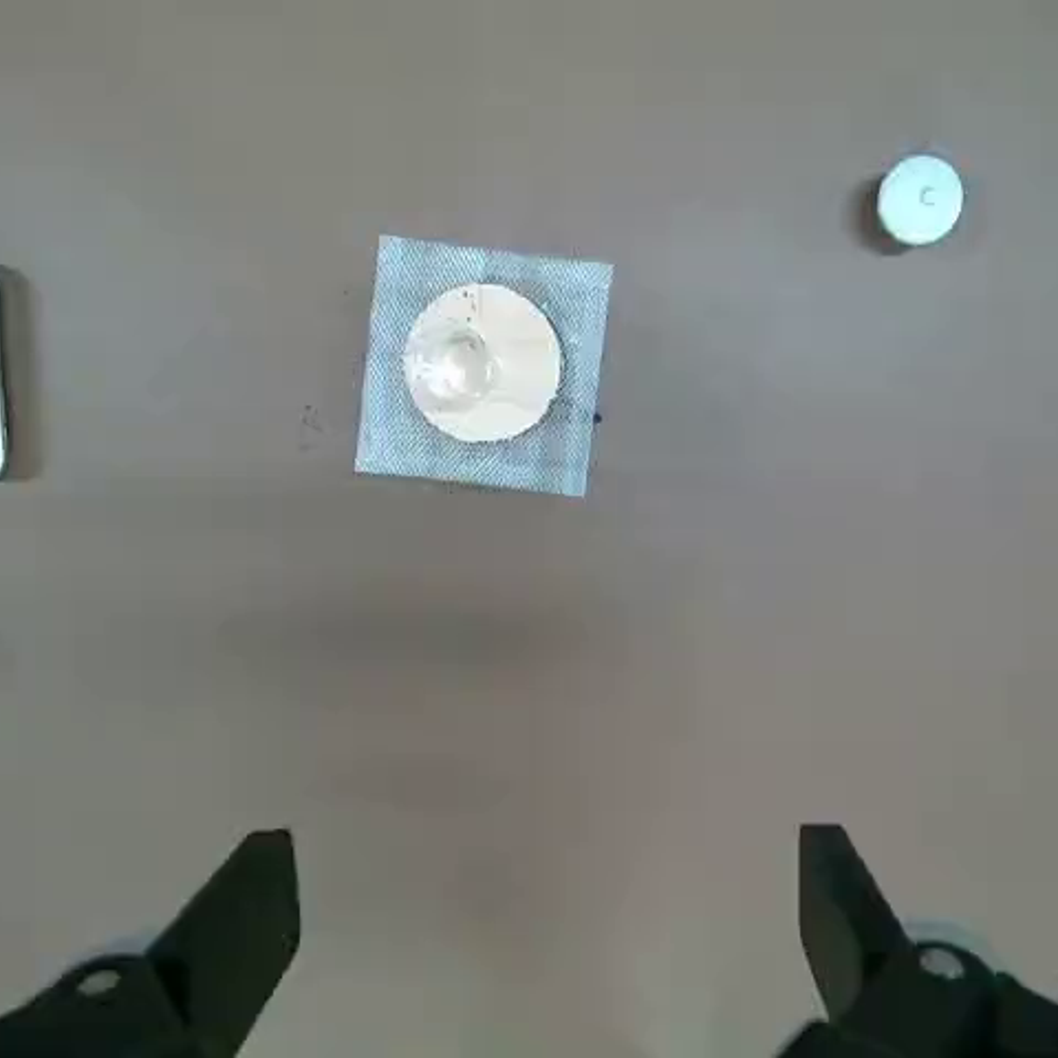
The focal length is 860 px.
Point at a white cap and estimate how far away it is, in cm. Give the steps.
Location: (920, 192)
Endpoints: (920, 155), (920, 245)
Size in pixels = 245 − 155 = 90 px
Real size ≈ 5.3 cm
Distance from the camera = focal length × real size / size in pixels = 860 × 5.3 / 90 = 50.6 cm
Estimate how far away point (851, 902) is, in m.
0.114
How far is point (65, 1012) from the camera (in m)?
0.092
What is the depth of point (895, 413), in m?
0.581
